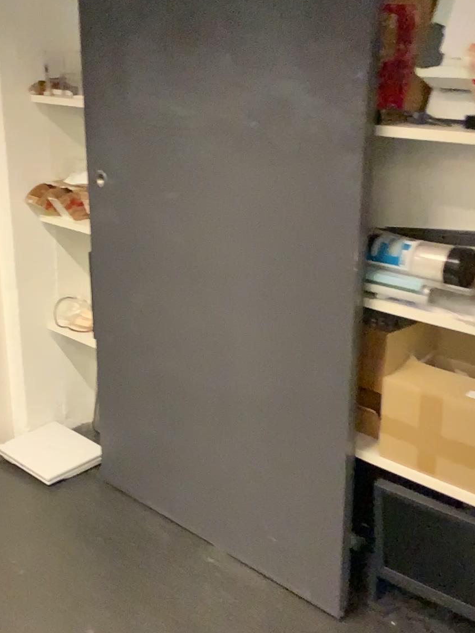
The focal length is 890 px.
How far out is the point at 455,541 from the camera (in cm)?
216

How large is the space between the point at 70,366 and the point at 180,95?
139 centimetres

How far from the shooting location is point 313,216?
209cm

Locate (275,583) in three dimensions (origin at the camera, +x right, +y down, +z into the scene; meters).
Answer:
(0.11, 0.74, 2.46)

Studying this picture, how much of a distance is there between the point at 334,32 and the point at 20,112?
1.36m

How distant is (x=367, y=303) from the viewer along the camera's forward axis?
7.10ft

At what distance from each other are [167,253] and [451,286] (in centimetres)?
83

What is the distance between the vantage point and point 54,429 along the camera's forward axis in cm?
330

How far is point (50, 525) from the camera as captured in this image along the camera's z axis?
2.74 metres

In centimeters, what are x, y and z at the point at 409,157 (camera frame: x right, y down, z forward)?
(42, -39, 223)

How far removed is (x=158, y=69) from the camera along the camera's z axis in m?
2.35

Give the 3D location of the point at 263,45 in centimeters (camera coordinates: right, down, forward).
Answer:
(6, -63, 208)

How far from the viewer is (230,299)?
2.35 m

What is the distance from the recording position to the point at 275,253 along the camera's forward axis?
2199 millimetres

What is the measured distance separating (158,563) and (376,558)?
64 cm

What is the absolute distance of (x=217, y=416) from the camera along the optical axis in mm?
2494
